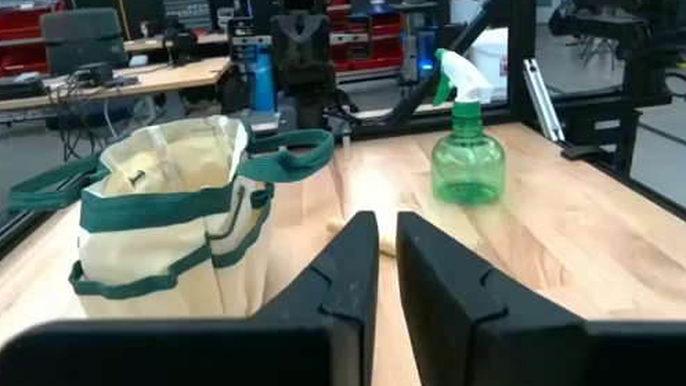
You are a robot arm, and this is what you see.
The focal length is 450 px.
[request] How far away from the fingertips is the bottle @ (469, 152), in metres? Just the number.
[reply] 0.410
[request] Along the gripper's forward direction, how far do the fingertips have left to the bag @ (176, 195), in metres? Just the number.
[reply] 0.140
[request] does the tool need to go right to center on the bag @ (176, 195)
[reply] nope
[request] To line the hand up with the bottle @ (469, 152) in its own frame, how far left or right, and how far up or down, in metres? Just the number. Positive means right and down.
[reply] 0.124, 0.110
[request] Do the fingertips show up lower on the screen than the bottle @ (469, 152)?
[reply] yep
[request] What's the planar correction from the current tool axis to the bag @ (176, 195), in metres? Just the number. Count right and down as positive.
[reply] -0.111, 0.054
